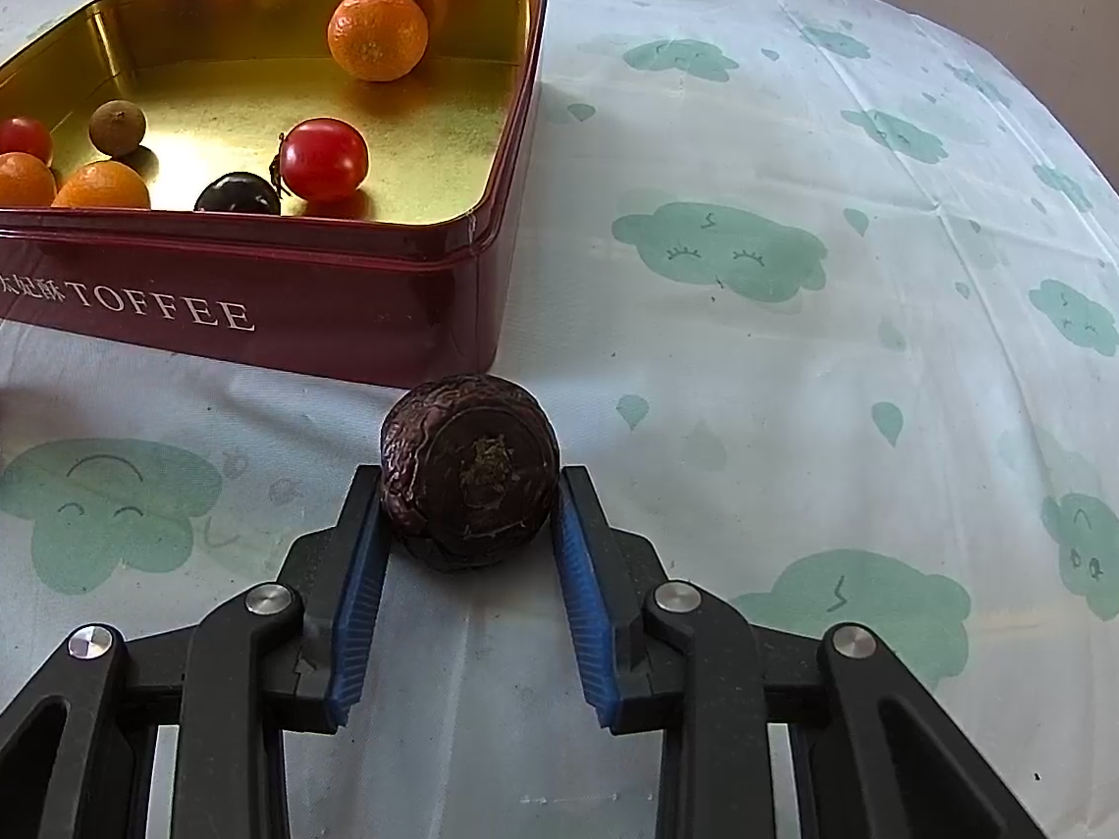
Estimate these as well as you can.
Would light from a torch held at the small brown round fruit at 116,127 have to travel left or right across the picture to reach the dark wrinkled fruit at 470,454?
Right.
Suppose the image is cut in two down the middle and only the left piece is saved. Is the small brown round fruit at 116,127 in the saved piece?
Yes.
